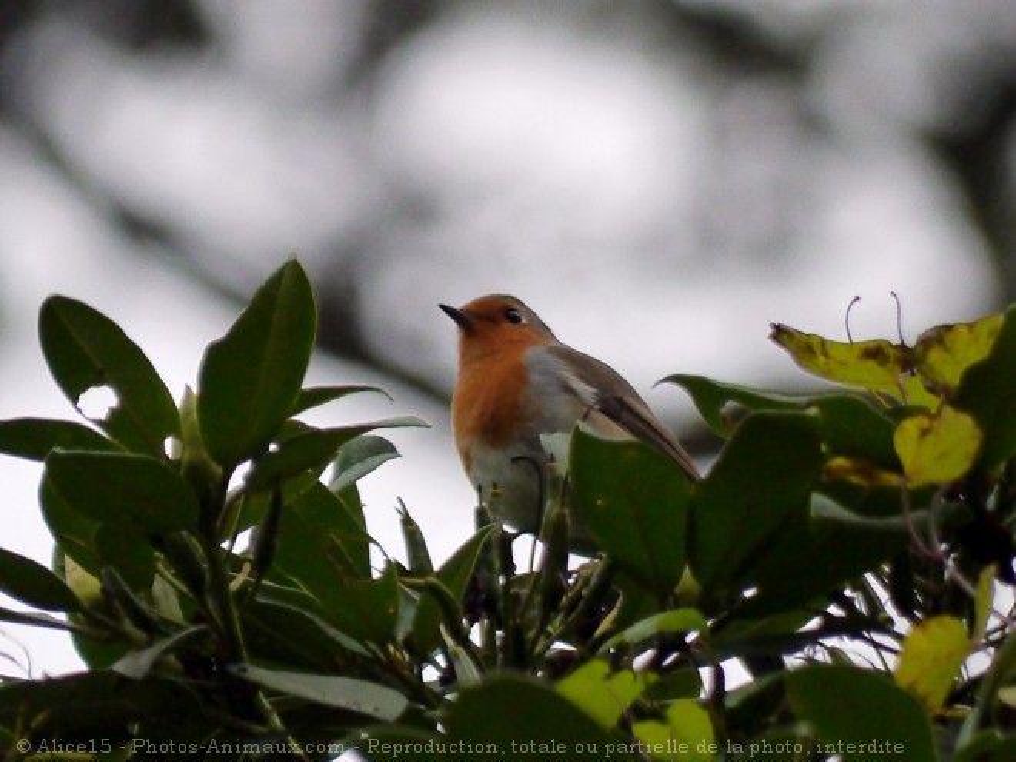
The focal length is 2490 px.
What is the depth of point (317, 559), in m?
0.855
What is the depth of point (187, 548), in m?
0.829
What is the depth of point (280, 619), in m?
0.846
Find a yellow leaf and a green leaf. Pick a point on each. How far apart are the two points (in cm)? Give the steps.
Yellow leaf: at (856, 364), depth ≈ 86.5 cm
Green leaf: at (833, 414), depth ≈ 84.2 cm
Offset across the image ≈ 2.1 cm
Depth offset = 86.5 − 84.2 = 2.3 cm
Total distance = √(offset across the image² + depth offset²) = √(2.1² + 2.3²) = 3.1 cm
